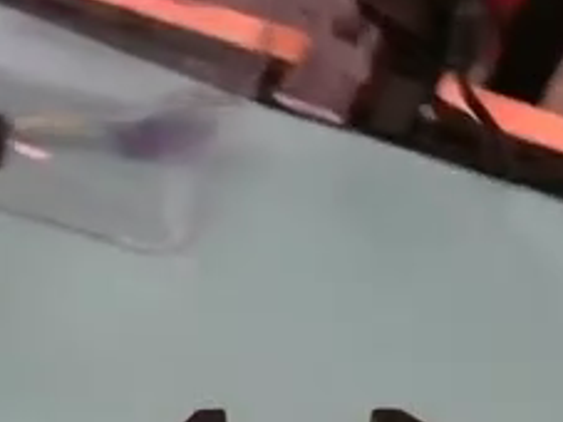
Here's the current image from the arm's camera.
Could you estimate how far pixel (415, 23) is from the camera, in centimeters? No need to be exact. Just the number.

53

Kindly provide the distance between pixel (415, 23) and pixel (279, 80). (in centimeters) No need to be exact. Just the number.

13

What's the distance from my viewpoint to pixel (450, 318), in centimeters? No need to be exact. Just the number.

47

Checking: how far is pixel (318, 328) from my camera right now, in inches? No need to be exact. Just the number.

17

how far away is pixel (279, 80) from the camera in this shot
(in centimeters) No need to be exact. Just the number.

63

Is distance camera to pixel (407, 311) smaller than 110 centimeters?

yes

